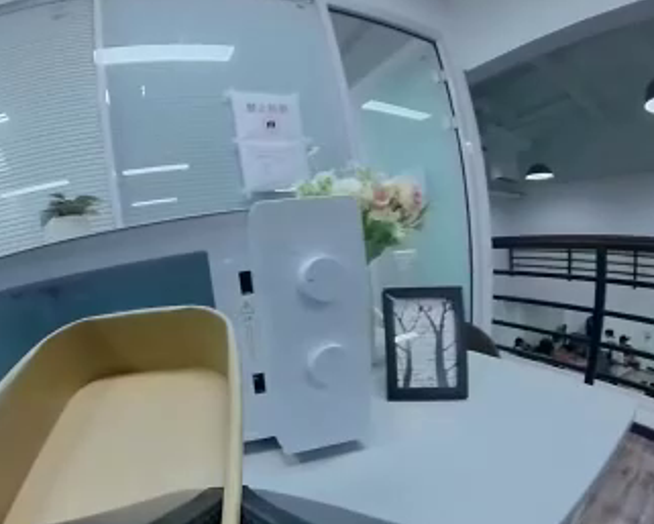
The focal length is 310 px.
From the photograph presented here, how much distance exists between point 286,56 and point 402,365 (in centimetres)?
154.5

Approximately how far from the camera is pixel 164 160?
111.3cm

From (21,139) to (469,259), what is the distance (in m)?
2.49

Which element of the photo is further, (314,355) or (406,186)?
(406,186)

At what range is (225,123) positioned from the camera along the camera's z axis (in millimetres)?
1255

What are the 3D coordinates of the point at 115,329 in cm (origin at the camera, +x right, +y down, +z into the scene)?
(-12.1, 3.5, 14.6)

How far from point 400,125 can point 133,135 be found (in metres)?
1.43

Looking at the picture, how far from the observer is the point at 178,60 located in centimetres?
116.7

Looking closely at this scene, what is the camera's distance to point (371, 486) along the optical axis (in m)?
0.24

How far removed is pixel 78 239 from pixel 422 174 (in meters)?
1.94

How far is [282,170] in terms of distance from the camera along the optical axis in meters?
1.37

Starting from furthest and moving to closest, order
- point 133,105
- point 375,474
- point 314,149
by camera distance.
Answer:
point 314,149
point 133,105
point 375,474

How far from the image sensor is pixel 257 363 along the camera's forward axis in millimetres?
285

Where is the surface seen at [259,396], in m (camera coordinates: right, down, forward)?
(-0.064, 0.135, 0.287)

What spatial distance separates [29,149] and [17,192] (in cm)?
17.9

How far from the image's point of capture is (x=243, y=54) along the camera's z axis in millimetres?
1323

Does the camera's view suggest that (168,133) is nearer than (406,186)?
No

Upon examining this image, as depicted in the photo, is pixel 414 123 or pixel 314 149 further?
pixel 414 123

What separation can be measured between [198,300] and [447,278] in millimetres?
1950

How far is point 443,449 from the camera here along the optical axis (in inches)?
11.49

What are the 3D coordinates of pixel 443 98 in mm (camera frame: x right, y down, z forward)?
(802, -1087, 2089)

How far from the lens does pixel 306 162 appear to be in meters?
1.44

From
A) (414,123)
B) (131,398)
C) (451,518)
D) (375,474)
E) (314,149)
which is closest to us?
(131,398)
